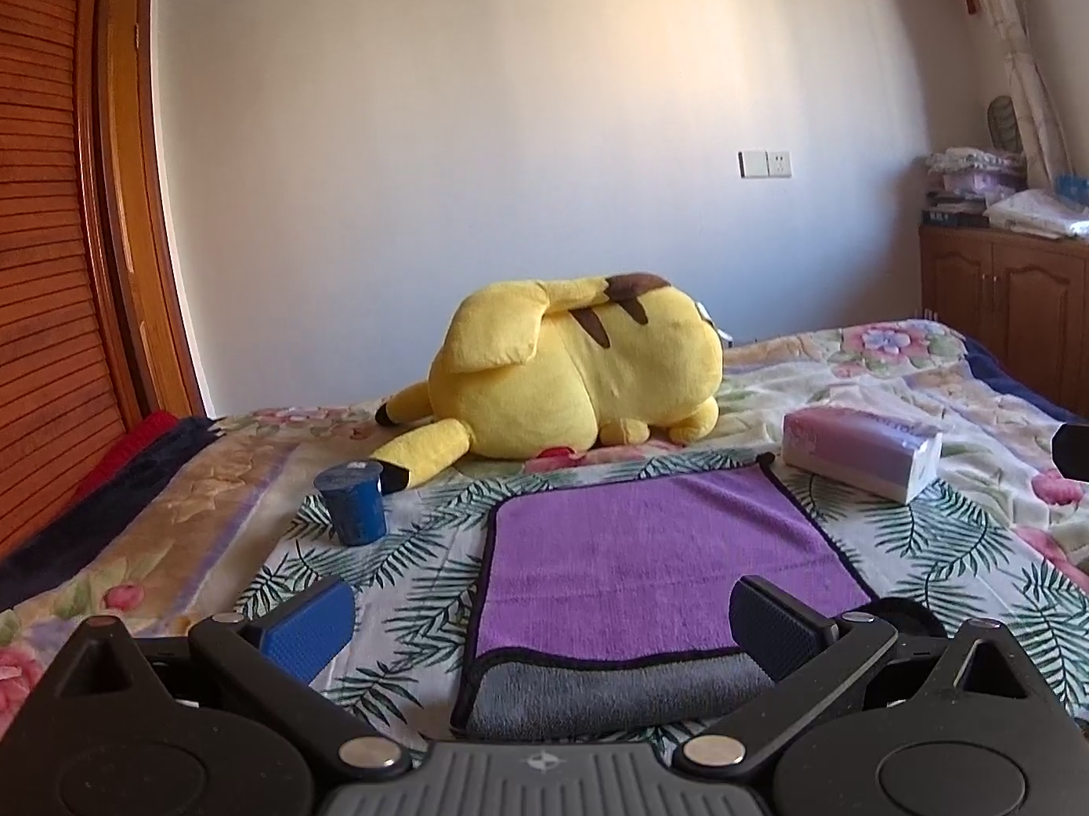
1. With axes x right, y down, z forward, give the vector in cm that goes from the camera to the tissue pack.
(30.2, 0.5, 50.2)
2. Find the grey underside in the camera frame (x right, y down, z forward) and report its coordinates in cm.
(3.3, 14.0, 30.6)
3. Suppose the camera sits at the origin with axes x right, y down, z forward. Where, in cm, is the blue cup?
(-17.8, 5.2, 51.8)
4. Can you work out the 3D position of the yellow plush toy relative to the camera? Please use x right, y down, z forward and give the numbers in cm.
(4.2, -9.0, 72.4)
